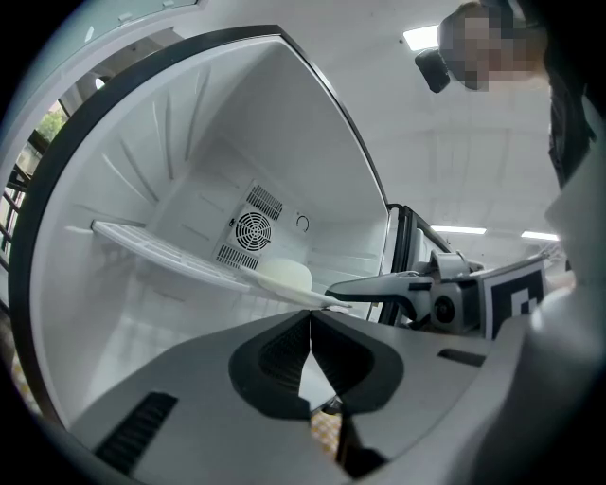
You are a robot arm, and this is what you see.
[INFO] camera depth of the point at 202,194 (inches): 8.4
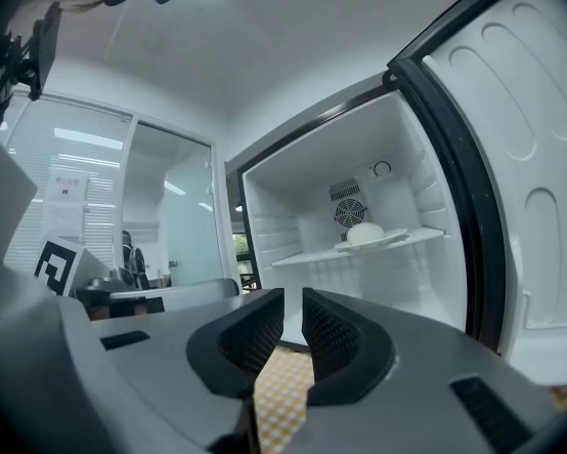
[INFO] camera depth of the point at 358,113 (inches): 8.3
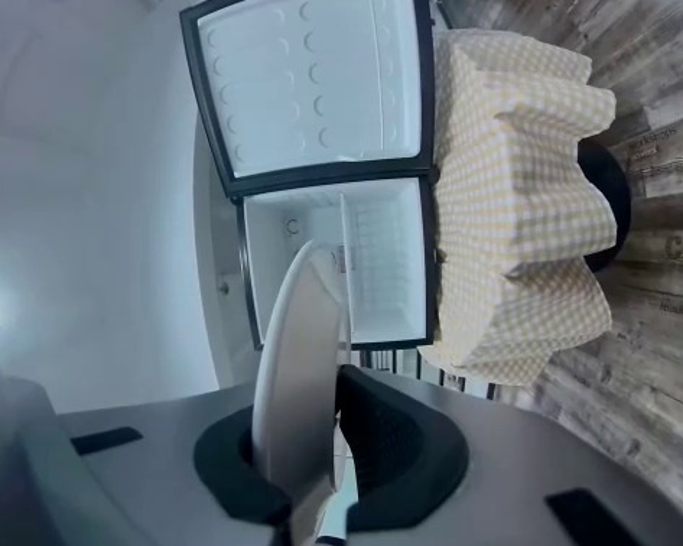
[INFO] camera depth of the point at 342,62 (inches): 11.4
